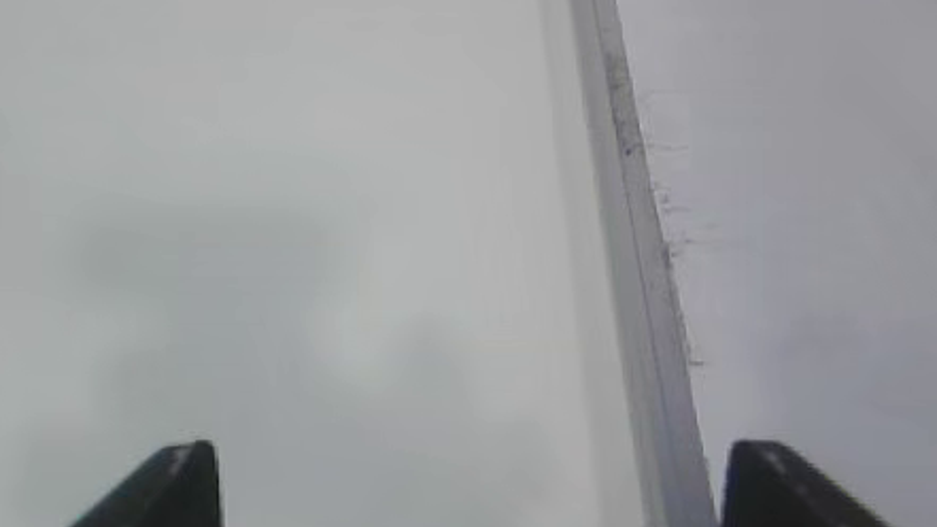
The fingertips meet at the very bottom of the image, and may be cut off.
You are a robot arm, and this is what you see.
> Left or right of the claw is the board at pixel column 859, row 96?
Should be right.
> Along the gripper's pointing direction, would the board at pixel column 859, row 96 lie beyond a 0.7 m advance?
No
